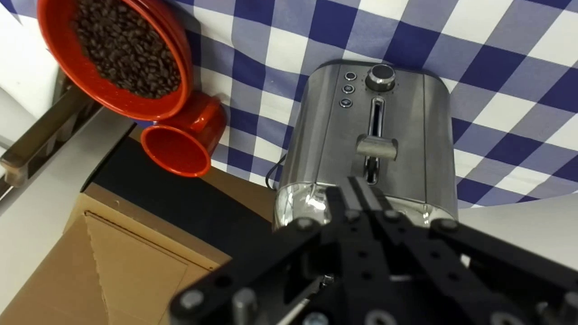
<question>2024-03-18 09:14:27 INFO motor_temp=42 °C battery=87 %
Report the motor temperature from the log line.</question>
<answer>42 °C</answer>
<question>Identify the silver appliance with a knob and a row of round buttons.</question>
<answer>It is a metal toaster.</answer>
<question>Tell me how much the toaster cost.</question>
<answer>Can't tell from the photo.</answer>
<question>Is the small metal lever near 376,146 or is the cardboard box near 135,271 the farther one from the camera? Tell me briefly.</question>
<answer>The cardboard box, I'd say.</answer>
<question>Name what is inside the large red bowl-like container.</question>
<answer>Coffee beans.</answer>
